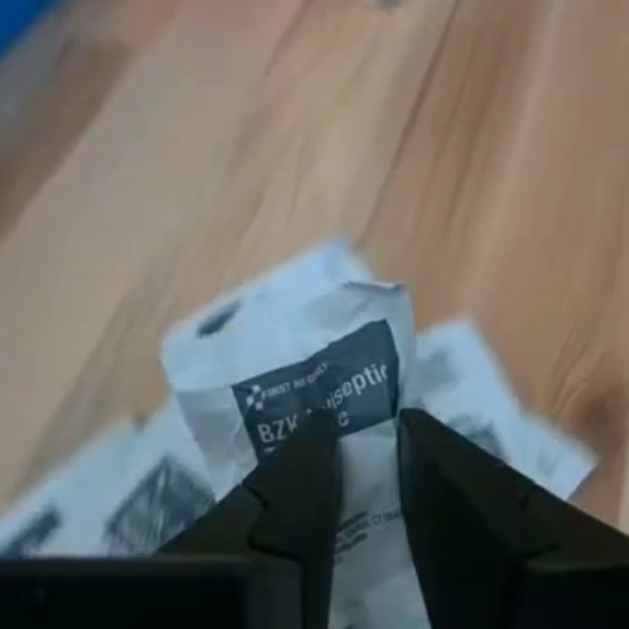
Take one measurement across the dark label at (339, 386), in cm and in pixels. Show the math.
Actual size ≈ 3.2 cm
Edges: (246, 424), (398, 363)
Apparent size = √((398 - 246)² + (424 - 363)²) = 164 px
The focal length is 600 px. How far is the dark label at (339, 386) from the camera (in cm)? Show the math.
Distance = focal length · actual size / apparent size = 600 · 3.2 / 164 = 11.7 cm
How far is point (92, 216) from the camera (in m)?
0.18
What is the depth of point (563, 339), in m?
0.15
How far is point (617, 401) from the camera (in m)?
0.14
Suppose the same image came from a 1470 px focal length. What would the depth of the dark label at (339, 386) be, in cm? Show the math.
Distance = focal length · actual size / apparent size = 1470 · 3.2 / 164 = 28.7 cm
